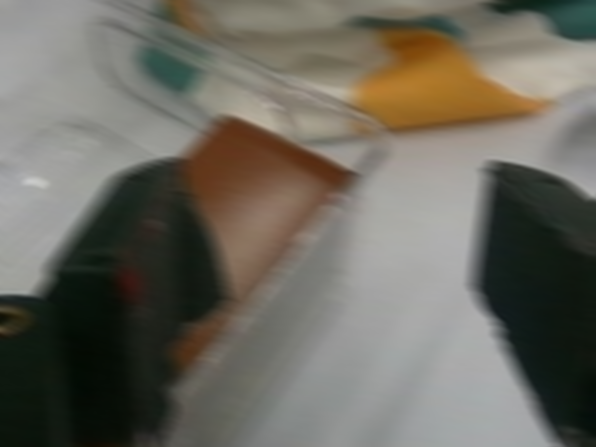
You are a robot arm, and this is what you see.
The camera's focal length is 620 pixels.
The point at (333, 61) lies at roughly 26.7 centimetres from the camera.
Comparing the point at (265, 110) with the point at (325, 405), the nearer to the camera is the point at (325, 405).
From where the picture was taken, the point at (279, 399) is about 20.8 centimetres away.
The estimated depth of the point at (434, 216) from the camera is 25.5 centimetres.
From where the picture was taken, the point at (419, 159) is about 27.3 centimetres away.
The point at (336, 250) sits 20.3 centimetres from the camera.
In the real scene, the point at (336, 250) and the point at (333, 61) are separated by 10.1 centimetres, point to point.
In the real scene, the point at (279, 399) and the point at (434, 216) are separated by 9.8 centimetres, point to point.
